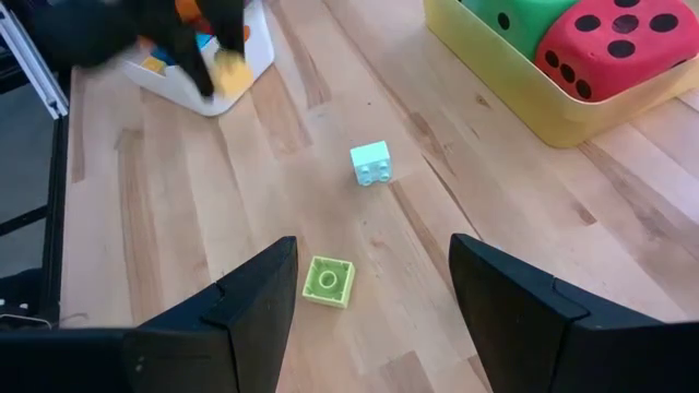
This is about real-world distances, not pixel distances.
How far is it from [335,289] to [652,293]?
8.81 inches

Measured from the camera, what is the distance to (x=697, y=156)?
0.29 meters

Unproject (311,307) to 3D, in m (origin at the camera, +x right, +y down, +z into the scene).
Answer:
(-0.028, 0.090, 0.283)

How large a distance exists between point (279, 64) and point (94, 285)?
31.0 cm

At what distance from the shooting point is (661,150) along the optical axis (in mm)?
300

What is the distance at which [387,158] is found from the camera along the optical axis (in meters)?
0.31

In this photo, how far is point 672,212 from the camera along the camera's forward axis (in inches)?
10.72

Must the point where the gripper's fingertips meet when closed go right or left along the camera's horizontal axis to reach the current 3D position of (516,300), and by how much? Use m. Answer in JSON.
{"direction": "right", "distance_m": 0.025}

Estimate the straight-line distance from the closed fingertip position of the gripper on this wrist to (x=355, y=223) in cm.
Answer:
20.5

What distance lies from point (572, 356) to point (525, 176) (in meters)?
0.28

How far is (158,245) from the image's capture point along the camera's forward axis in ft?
1.11

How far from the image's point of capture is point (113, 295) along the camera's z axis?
0.32 meters

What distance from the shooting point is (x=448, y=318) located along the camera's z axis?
26.1 centimetres

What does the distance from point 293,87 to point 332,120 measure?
7.6cm

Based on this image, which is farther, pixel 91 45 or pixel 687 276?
pixel 687 276

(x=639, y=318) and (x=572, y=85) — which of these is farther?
(x=572, y=85)

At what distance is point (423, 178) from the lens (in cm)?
32.5

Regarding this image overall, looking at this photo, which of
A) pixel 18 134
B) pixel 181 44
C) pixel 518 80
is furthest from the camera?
pixel 18 134

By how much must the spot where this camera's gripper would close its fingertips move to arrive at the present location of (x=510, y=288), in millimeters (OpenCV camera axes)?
(25, 2, -32)

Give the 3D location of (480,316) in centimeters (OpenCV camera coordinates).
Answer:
(3.4, 3.1, 9.1)

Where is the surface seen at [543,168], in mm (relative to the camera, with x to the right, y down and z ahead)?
(172, -22, 310)

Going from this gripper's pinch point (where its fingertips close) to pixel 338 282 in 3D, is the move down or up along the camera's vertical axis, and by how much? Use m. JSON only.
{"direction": "down", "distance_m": 0.048}

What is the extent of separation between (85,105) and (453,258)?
540 mm

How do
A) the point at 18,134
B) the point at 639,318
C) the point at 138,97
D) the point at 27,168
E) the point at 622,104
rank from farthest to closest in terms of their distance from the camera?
the point at 18,134, the point at 27,168, the point at 138,97, the point at 622,104, the point at 639,318

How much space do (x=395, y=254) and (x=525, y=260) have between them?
100 millimetres

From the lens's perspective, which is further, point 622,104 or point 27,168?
point 27,168

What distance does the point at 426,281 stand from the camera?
27.8cm
